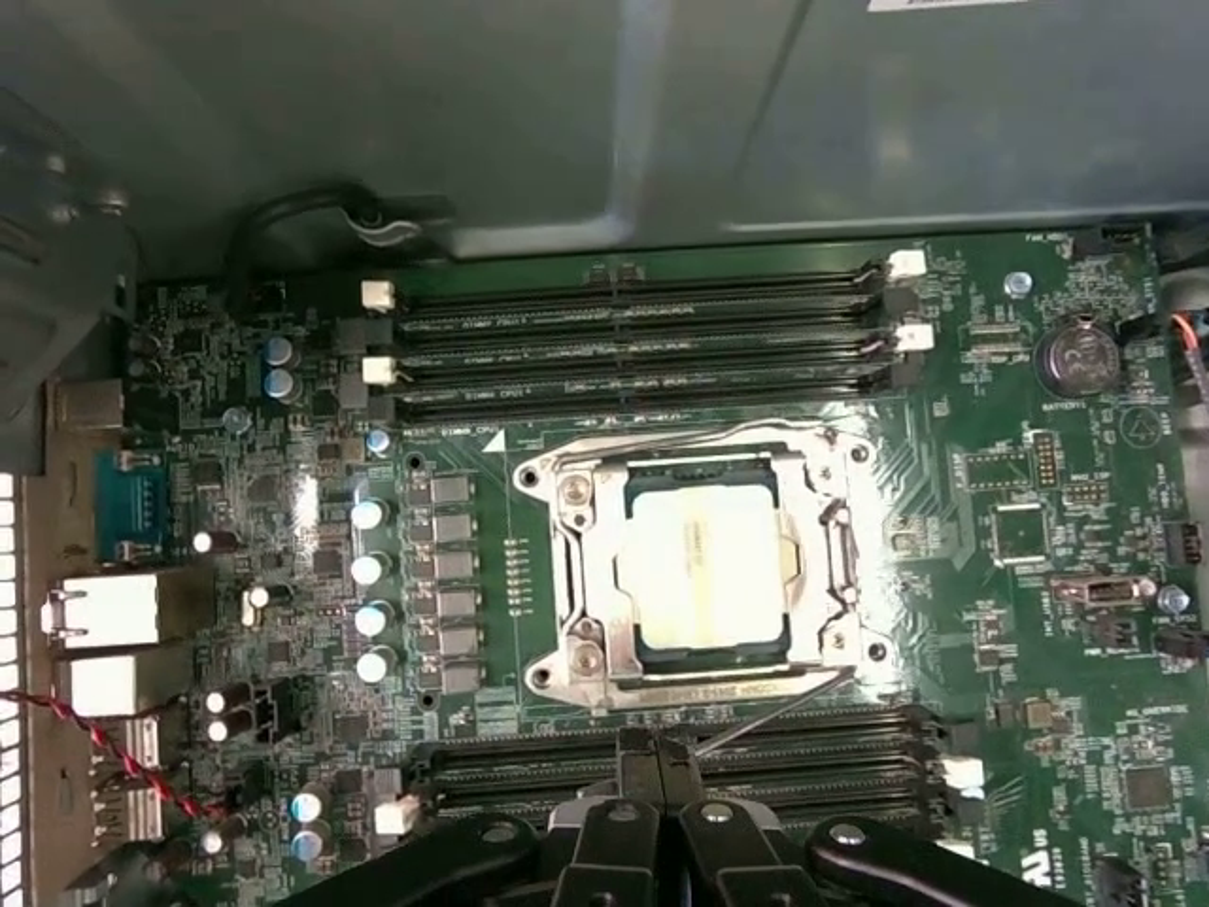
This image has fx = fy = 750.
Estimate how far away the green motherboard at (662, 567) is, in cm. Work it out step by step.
Actual size ≈ 27.8 cm
Edge pixels: (214, 567), (1194, 567)
Apparent size = 1194 - 214 = 980 px
Distance from the camera = focal length * actual size / apparent size = 750 * 27.8 / 980 = 21.3 cm
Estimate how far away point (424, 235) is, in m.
0.203
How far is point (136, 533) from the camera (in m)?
0.202
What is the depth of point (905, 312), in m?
0.200
